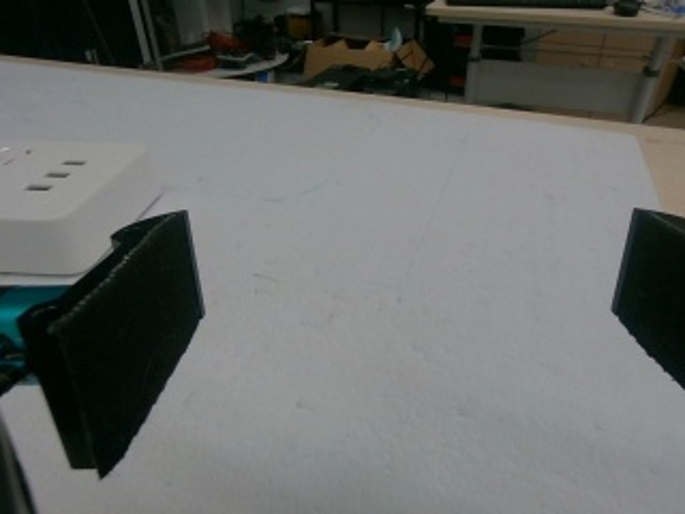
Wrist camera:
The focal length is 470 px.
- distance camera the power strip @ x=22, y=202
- 0.214 metres
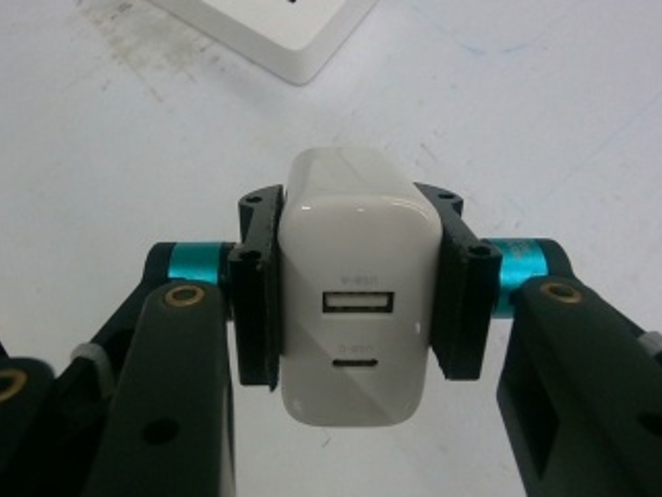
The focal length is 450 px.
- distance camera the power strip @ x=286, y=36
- 0.238 metres
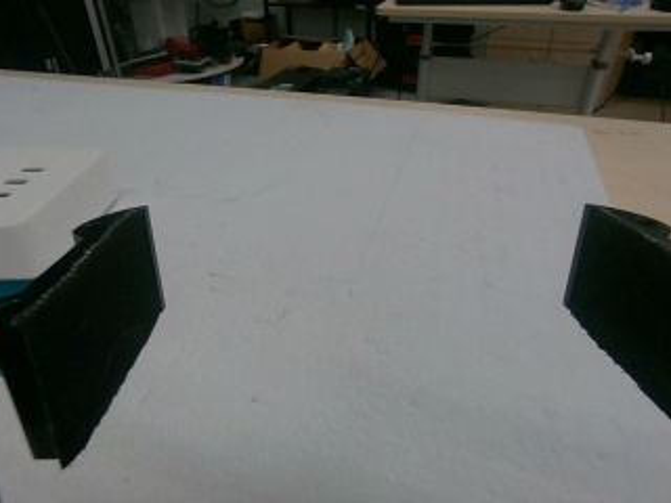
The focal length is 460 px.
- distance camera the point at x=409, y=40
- 2.654 metres
